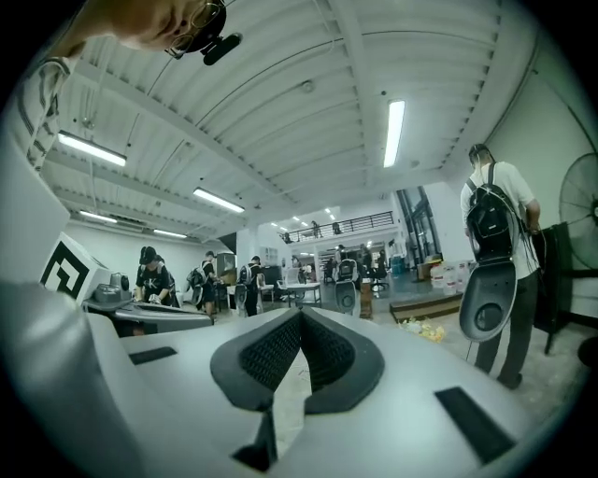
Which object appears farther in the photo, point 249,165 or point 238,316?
point 238,316

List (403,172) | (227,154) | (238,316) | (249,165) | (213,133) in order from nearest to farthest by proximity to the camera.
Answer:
(213,133), (227,154), (249,165), (403,172), (238,316)

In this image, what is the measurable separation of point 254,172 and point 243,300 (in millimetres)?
2646

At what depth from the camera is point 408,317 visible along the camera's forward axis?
179.4 centimetres

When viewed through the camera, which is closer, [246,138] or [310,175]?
[246,138]

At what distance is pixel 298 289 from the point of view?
299.1 centimetres

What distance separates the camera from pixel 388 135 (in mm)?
1320

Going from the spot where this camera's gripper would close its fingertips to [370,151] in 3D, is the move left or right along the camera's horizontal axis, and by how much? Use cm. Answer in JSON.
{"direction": "right", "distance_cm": 115.5}

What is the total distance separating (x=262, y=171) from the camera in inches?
90.77

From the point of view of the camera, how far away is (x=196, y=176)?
2.098 m

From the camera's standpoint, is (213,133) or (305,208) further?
(305,208)

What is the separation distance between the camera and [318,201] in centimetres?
344.5

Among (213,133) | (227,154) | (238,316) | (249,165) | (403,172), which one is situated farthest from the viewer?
(238,316)

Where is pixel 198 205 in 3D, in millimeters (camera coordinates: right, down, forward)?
(-2481, -794, 2990)

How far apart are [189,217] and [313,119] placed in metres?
4.132

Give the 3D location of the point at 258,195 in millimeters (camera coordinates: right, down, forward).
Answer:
(-944, -971, 3071)

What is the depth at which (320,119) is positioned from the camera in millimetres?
1434

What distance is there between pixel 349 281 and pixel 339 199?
6.831ft

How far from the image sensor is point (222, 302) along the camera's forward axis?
150.95 inches

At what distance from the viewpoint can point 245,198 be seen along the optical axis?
310.8 cm

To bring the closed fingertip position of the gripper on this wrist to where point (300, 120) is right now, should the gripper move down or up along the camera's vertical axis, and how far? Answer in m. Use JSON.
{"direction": "up", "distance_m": 1.499}

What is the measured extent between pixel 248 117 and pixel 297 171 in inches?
50.73

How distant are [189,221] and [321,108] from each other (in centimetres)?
468.8

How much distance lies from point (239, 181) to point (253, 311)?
2.777m

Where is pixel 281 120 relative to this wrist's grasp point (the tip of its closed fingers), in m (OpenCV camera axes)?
(-0.214, -1.480, 1.314)

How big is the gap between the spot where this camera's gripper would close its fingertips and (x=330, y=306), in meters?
3.316

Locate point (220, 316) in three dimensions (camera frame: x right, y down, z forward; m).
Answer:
(-2.043, 2.045, 3.110)
